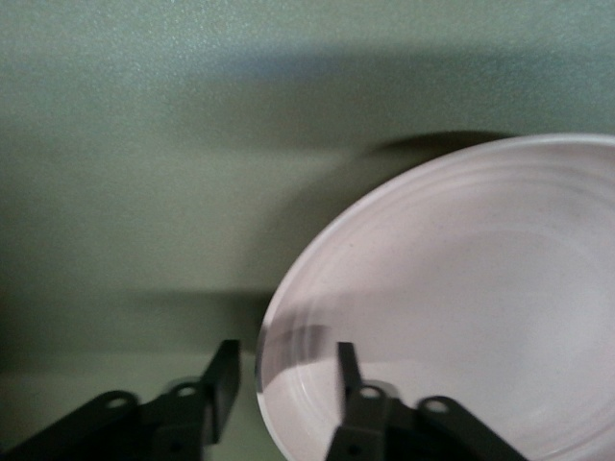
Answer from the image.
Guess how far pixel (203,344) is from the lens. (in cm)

17.4

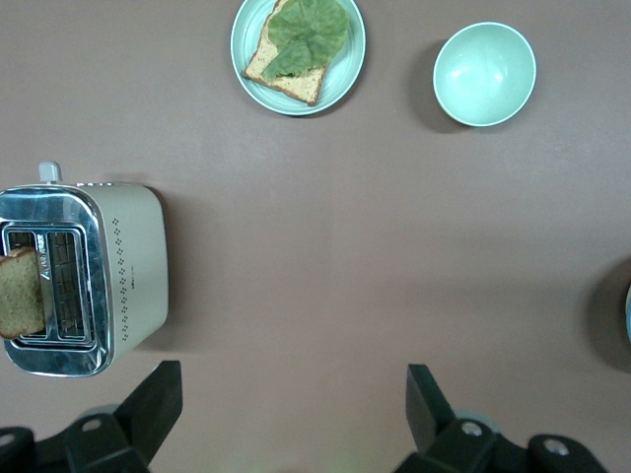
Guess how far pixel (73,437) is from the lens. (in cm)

10.0

